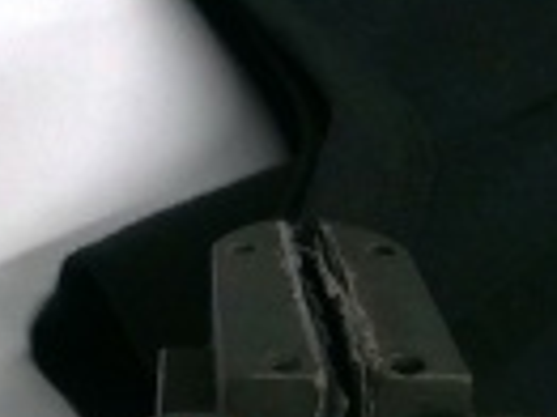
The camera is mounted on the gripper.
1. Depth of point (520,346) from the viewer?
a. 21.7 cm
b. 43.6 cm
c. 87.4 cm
a.
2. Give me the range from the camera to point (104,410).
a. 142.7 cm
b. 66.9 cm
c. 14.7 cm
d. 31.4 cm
c.
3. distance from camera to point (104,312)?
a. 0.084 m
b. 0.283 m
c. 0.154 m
c.
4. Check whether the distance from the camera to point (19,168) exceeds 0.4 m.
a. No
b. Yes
a.
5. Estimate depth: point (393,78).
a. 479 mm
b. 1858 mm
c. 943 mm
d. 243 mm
d.
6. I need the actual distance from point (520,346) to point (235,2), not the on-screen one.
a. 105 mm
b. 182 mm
a.
